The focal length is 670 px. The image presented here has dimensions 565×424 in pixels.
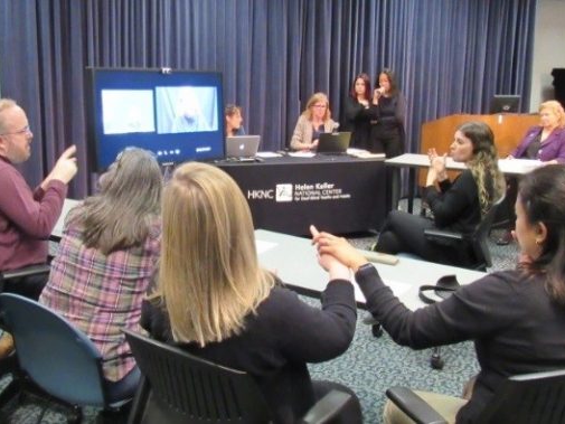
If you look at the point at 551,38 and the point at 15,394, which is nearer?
the point at 15,394

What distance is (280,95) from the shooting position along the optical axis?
6726 mm

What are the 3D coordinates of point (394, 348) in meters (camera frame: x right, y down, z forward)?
(0.54, 0.66, 3.30)

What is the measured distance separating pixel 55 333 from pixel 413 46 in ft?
21.5

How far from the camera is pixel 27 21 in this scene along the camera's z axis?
515 centimetres

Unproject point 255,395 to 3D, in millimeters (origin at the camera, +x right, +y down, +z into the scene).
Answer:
(-54, 367, 1349)

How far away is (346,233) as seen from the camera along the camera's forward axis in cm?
541

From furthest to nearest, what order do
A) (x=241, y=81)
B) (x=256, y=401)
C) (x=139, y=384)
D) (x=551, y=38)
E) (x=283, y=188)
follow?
1. (x=551, y=38)
2. (x=241, y=81)
3. (x=283, y=188)
4. (x=139, y=384)
5. (x=256, y=401)

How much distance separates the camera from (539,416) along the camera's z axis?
1.37 m

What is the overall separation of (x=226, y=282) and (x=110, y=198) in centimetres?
75

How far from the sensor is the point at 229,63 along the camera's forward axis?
20.9 ft

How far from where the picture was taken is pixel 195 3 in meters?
6.10

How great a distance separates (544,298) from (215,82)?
118 inches

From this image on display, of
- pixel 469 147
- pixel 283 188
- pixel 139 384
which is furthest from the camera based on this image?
pixel 283 188

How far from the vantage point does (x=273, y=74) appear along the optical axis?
667 cm

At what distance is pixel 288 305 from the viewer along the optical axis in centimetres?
142

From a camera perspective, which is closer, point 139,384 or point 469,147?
point 139,384

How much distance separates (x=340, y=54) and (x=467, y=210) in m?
4.07

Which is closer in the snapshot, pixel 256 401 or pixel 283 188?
pixel 256 401

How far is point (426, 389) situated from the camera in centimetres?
284

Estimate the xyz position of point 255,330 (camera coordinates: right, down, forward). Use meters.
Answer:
(-0.06, 0.24, 1.39)

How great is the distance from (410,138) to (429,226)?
14.4ft

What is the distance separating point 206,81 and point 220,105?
0.18 m
